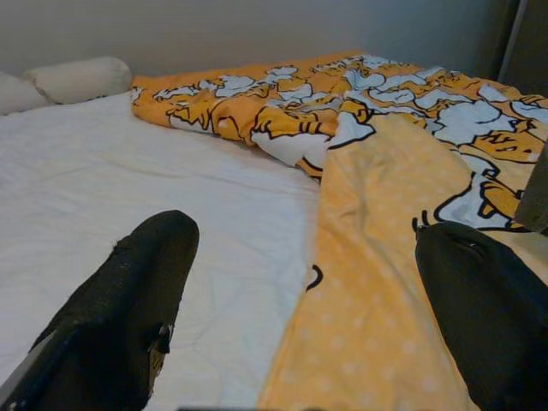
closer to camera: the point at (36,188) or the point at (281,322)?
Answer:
point at (281,322)
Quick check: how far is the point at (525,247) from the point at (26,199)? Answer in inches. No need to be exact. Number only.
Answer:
28
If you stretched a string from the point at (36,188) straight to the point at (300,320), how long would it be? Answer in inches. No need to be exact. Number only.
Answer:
22
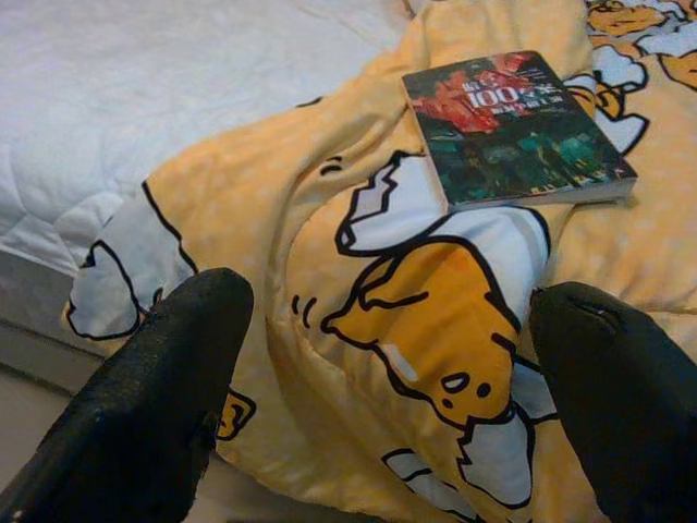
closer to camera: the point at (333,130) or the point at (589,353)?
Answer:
point at (589,353)
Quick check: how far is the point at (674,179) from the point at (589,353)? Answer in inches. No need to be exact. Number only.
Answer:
14
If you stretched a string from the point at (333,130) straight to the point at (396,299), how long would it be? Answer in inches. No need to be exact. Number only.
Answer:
7
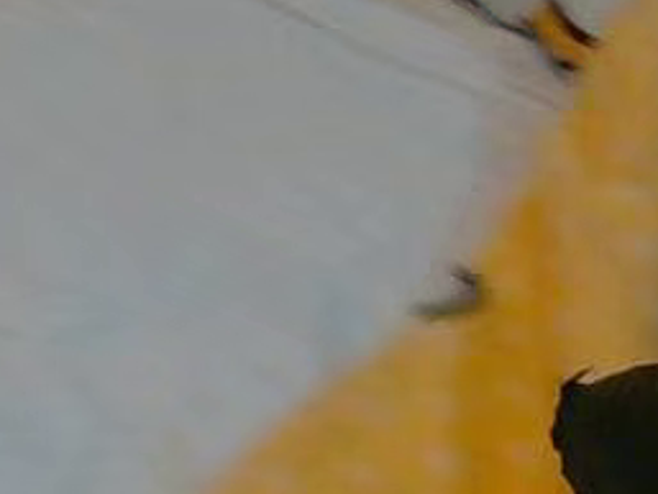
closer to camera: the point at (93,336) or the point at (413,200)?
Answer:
point at (93,336)
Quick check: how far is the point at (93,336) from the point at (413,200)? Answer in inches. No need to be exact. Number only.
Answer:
6
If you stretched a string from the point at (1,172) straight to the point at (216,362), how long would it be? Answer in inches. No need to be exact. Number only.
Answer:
6
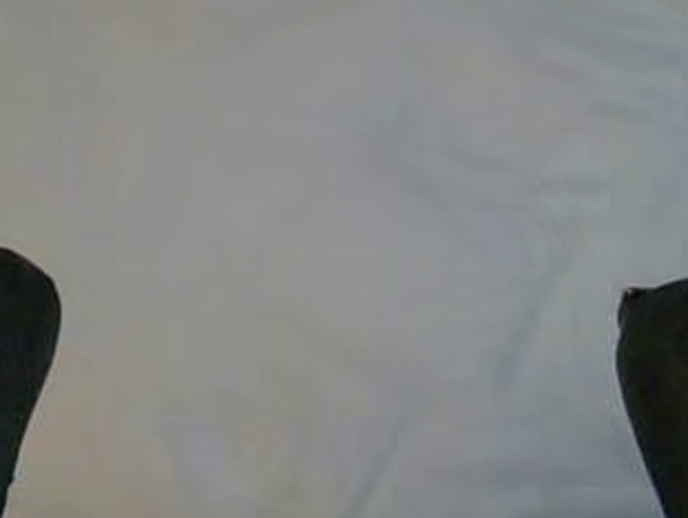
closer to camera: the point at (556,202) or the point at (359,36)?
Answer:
point at (556,202)
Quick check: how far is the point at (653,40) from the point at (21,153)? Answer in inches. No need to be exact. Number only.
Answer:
13
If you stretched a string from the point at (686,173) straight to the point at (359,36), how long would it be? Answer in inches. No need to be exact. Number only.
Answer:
8
